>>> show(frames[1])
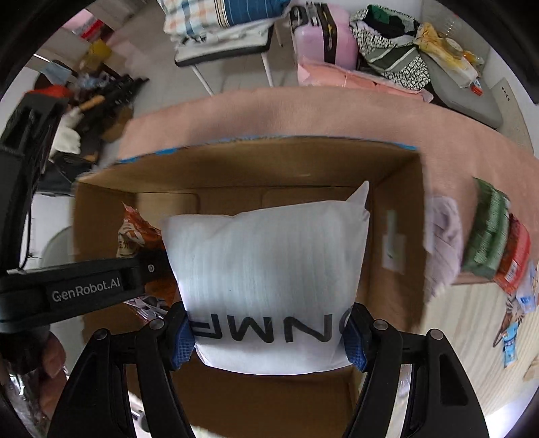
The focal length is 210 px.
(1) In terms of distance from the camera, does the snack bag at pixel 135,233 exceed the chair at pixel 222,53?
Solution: nope
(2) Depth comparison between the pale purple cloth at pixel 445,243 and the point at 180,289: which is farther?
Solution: the pale purple cloth at pixel 445,243
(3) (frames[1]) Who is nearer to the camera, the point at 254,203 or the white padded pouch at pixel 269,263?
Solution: the white padded pouch at pixel 269,263
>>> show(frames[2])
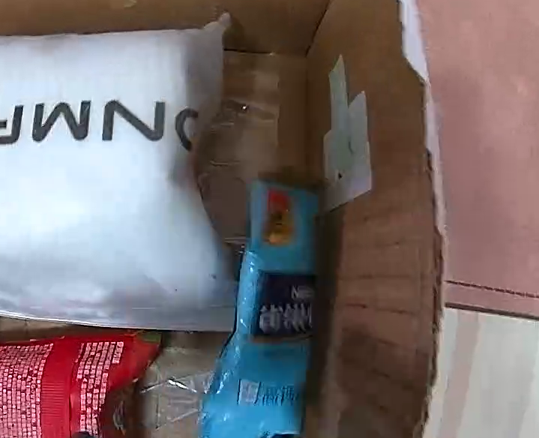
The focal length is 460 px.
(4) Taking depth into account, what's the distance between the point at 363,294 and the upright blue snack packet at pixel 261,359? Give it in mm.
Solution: 39 mm
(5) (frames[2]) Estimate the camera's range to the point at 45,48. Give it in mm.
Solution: 139 mm
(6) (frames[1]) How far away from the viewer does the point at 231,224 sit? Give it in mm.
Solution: 96 mm
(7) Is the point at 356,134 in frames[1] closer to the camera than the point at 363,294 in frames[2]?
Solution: nope
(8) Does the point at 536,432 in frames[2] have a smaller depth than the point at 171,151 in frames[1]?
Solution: nope
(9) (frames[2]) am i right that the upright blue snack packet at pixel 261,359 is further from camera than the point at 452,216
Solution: nope
